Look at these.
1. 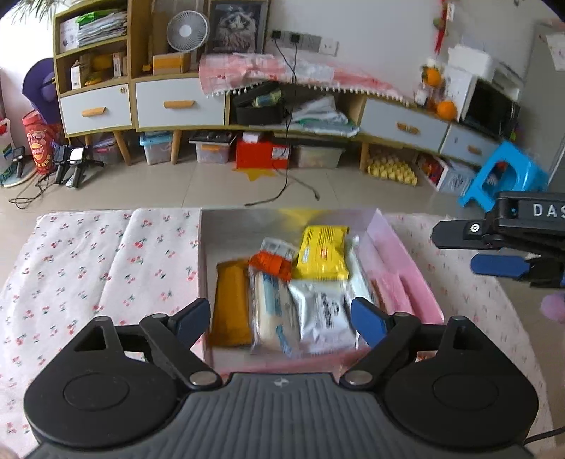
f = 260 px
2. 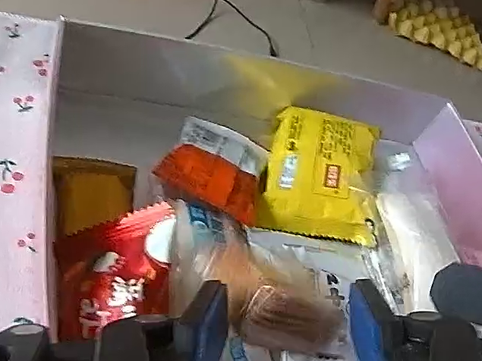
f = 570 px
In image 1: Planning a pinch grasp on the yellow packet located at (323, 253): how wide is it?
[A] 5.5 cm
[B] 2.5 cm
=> A
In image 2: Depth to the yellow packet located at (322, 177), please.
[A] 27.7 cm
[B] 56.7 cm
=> A
